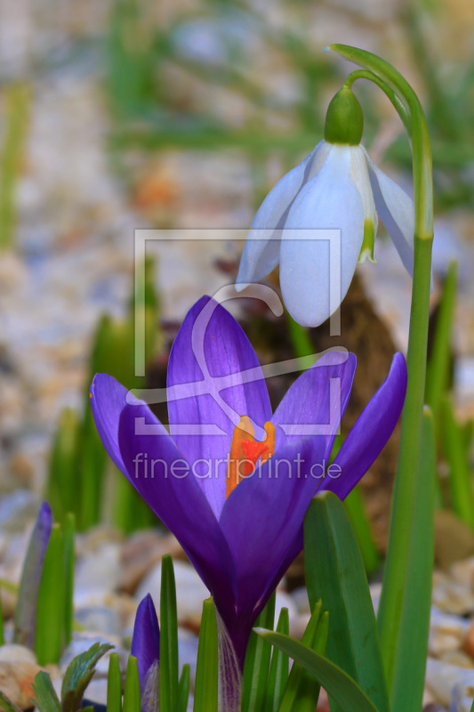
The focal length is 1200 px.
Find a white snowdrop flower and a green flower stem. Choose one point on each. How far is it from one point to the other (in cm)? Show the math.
White snowdrop flower: pixel (327, 206), depth ≈ 16.1 cm
Green flower stem: pixel (413, 356), depth ≈ 17.3 cm
Difference in the image plane ≈ 2.4 cm
Depth difference = 17.3 - 16.1 = 1.2 cm
Straight-line distance = √(difference in the image plane² + depth difference²) = √(2.4² + 1.2²) = 2.7 cm
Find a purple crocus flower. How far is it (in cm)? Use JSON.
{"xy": [267, 457], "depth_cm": 17.0}
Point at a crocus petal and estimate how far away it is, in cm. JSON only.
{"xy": [175, 497], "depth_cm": 15.6}
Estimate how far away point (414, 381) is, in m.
0.173
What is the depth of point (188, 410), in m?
0.178
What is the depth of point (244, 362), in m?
0.184
